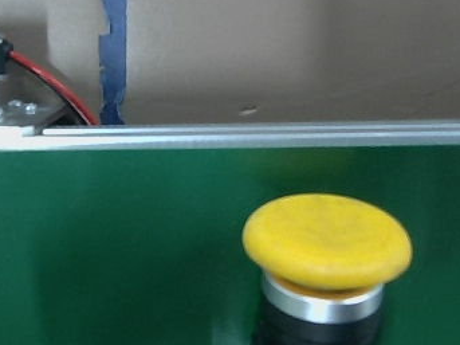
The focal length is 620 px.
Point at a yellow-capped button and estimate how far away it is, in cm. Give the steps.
Position in the image: (321, 242)
Opposite edges: (243, 234), (411, 251)
Size in the image = √((411 - 243)² + (251 - 234)²) = 169 px
True size ≈ 4.1 cm
Distance = focal length × true size / size in the image = 620 × 4.1 / 169 = 15.0 cm
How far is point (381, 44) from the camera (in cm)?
23.5
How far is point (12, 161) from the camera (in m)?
0.162
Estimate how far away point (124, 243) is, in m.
0.170
